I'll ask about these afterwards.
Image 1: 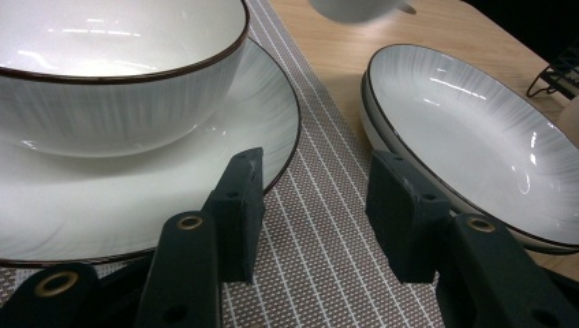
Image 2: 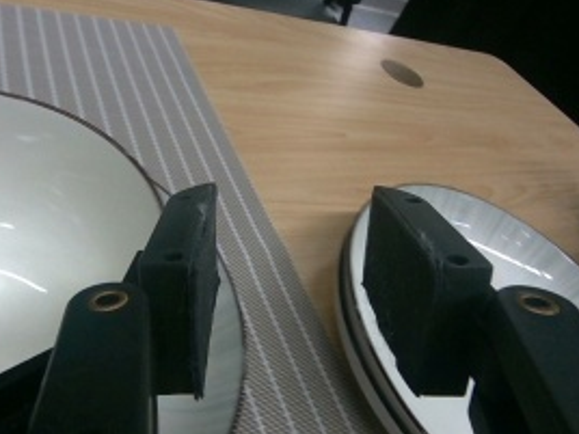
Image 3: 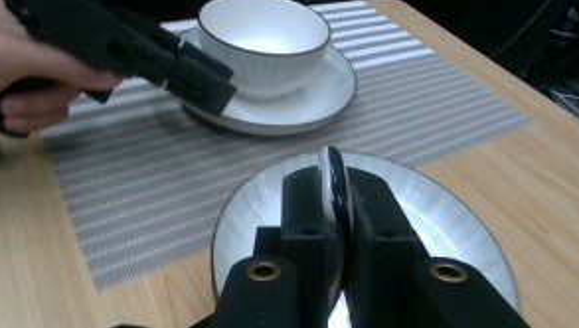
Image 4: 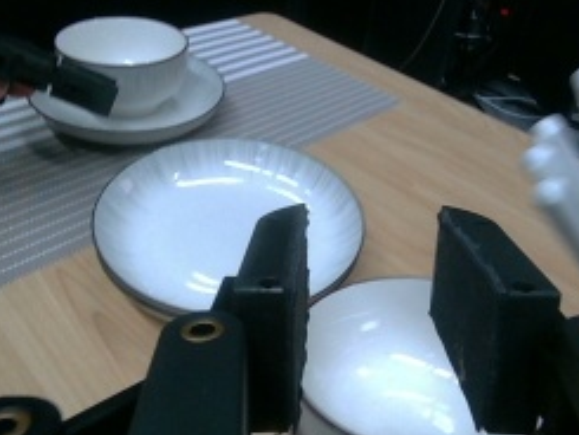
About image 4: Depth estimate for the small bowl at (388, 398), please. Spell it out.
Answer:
twenty-three centimetres
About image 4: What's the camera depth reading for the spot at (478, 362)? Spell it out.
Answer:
eight centimetres
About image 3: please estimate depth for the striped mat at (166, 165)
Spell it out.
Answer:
thirty-four centimetres
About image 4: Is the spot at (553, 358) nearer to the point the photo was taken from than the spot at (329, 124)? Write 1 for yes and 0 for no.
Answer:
1
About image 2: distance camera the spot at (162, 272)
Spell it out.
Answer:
seven centimetres
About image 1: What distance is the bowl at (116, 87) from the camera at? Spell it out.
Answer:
eight centimetres
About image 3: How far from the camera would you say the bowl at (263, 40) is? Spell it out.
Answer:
forty-two centimetres
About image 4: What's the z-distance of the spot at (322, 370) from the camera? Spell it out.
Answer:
twenty-three centimetres
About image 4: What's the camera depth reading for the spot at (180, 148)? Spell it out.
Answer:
forty centimetres
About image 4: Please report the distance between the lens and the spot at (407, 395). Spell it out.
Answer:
twenty-three centimetres
